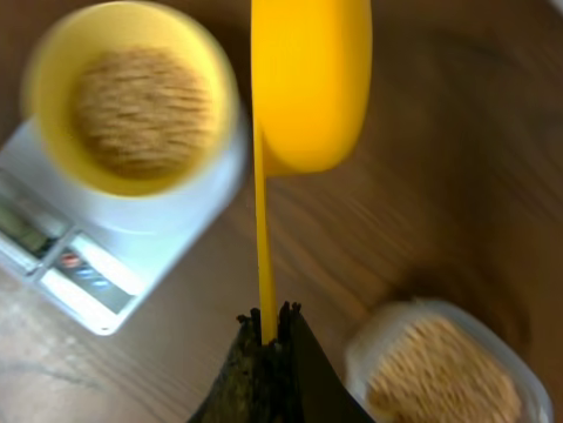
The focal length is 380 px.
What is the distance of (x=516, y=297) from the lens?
1.267ft

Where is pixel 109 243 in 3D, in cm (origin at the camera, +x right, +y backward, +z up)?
(-13.4, -28.9, -2.5)

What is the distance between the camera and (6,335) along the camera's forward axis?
301 millimetres

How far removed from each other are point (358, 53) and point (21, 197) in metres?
0.279

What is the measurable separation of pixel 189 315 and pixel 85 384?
106 millimetres

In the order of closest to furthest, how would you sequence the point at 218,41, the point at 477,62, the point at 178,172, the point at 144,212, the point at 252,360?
1. the point at 252,360
2. the point at 178,172
3. the point at 144,212
4. the point at 218,41
5. the point at 477,62

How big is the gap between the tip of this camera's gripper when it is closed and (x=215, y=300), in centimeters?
24.6

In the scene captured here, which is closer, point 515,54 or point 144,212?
point 144,212

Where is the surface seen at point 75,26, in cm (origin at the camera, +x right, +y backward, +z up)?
(-12.3, -21.9, 11.0)

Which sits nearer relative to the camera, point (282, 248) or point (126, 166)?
point (126, 166)

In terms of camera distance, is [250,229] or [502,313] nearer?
[250,229]

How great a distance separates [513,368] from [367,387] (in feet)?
0.408

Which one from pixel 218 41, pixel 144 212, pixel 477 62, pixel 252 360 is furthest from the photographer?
pixel 477 62

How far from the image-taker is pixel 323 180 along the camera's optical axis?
1.112ft

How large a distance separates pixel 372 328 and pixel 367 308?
0.081ft

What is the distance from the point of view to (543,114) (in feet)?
1.227

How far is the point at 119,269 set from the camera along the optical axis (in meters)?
0.293

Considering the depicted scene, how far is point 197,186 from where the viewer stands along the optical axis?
0.282 m

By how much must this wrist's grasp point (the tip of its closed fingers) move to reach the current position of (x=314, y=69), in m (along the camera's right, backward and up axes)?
(0.013, -0.002, 0.070)

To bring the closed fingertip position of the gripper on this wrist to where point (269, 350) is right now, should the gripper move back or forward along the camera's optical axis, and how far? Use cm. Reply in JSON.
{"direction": "back", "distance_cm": 1.7}

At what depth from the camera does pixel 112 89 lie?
252mm

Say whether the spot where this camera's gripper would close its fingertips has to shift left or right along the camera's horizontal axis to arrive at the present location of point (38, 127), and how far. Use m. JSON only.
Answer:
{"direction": "left", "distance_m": 0.140}

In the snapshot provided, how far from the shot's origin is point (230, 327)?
33.5 centimetres

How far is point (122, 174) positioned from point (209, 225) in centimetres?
8.9

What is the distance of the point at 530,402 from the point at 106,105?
399 mm

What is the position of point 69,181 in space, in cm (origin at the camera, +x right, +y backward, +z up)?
(-15.3, -26.6, 2.2)

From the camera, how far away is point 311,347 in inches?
2.93
